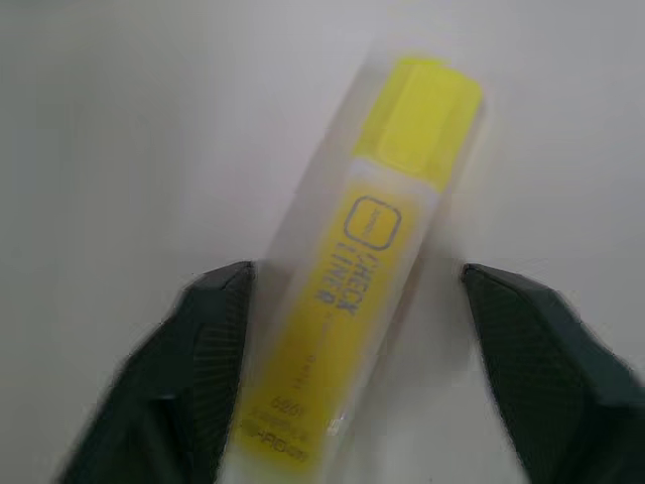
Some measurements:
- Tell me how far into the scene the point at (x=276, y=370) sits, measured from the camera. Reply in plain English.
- The point at (x=276, y=370) sits about 0.086 meters away.
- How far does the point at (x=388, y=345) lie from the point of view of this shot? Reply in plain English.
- 0.099 meters or so.
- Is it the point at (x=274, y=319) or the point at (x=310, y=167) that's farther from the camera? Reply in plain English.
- That's the point at (x=310, y=167).
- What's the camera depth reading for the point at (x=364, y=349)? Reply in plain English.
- The point at (x=364, y=349) sits about 0.086 meters away.
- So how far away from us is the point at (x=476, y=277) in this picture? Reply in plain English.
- Depth: 0.090 meters.
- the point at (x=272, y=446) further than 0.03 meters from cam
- Yes
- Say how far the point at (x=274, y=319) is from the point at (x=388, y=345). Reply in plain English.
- About 0.029 meters apart.
